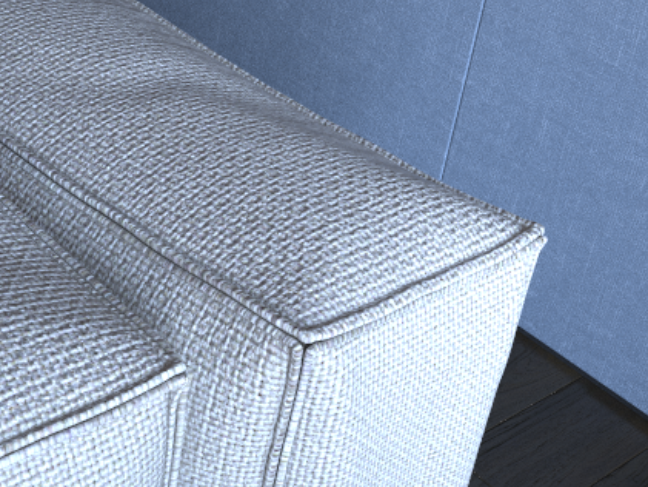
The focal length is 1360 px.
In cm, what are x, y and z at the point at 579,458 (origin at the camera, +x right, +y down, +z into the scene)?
(34, 29, 182)

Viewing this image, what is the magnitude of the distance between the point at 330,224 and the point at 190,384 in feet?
0.57

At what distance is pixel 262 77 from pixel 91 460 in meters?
1.56

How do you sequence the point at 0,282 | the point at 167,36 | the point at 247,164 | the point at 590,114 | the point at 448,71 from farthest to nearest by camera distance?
the point at 448,71 → the point at 590,114 → the point at 167,36 → the point at 247,164 → the point at 0,282

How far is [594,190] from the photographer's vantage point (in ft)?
6.09

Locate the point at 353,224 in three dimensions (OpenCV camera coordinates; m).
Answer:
(0.02, -0.01, 0.95)

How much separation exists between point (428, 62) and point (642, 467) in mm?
656

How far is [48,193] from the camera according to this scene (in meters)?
1.00

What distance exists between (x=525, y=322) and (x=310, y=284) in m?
1.17

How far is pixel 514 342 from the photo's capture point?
202 centimetres

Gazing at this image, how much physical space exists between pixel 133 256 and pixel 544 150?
3.48ft

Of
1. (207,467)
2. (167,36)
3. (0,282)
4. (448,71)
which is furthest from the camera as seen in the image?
(448,71)

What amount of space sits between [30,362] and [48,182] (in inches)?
9.5

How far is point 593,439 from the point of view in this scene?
1861 mm

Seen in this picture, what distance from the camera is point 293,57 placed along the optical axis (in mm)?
2229

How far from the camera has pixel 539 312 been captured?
1993 millimetres

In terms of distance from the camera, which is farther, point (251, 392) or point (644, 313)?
point (644, 313)

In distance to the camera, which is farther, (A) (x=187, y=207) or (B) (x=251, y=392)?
(A) (x=187, y=207)

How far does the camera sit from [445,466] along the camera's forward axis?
104cm

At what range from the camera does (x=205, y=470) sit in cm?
93

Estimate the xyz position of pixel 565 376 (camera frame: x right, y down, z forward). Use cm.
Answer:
(35, 19, 197)

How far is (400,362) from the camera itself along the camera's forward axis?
939 mm
